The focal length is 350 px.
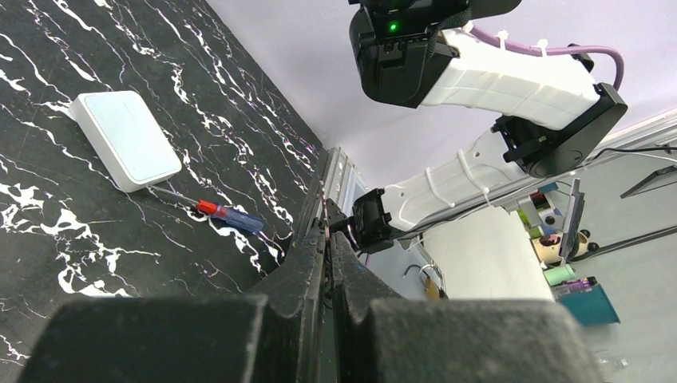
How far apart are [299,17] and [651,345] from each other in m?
2.759

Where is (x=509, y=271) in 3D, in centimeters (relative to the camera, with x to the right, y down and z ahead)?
(136.4, 59.1, 263.5)

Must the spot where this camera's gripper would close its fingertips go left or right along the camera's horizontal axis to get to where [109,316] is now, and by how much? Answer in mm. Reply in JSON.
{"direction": "left", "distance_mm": 19}

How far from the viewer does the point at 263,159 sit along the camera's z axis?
0.578 m

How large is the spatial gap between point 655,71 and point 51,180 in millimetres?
947

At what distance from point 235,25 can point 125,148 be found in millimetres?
431

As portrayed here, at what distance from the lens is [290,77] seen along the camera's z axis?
734mm

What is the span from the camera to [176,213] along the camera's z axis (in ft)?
1.292

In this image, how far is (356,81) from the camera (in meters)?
0.726

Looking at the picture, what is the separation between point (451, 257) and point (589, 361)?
320.9 cm

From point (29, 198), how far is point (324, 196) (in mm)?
463

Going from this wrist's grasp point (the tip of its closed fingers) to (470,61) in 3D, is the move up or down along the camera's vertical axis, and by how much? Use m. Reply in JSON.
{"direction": "up", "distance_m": 0.127}

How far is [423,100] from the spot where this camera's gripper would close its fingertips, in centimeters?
19.4

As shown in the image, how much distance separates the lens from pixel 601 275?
8.161 feet

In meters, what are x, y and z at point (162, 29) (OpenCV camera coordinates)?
(-0.249, -0.243, 0.502)

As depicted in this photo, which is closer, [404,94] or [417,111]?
[404,94]

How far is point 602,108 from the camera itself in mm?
333

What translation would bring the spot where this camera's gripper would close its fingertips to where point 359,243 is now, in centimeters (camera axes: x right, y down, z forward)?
(4.7, 6.3, 41.8)

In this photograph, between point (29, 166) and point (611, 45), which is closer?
point (29, 166)

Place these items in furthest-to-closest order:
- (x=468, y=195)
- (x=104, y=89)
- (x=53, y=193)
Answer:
1. (x=468, y=195)
2. (x=104, y=89)
3. (x=53, y=193)

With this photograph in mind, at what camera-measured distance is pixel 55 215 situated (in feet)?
0.963

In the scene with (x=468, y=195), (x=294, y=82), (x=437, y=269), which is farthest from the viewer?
(x=437, y=269)

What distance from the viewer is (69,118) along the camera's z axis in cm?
33.7

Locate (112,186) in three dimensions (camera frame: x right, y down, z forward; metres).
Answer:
(-0.221, -0.009, 0.344)

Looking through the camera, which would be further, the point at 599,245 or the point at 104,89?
the point at 599,245

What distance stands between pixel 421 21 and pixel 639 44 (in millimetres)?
635

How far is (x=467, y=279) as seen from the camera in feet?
9.116
